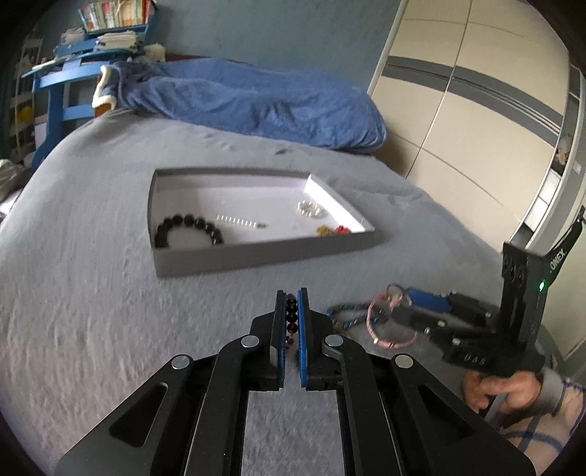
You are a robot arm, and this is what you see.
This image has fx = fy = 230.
What is the true 3D distance from point (188,186) to point (393,296) in centimetres? Number only.
Answer:
34.1
Which one is farther, camera-wise: point (248,131) or point (353,82)?
Answer:
point (353,82)
Looking at this photo, what's the depth of point (393,296) in centimetres? Number only.
Answer:
26.3
Which of point (184,358) and point (410,101) is the camera farther from?
Answer:
point (410,101)
distance from camera to point (188,186) in centimetres? Number only.
Answer:
32.6
Tell me the distance from the viewpoint to point (396,334). Give it in centimetres. Number only.
Answer:
21.6
Now find how far point (410,101) is from point (248,131). Give it in centimetres. Number only.
Answer:
137.9
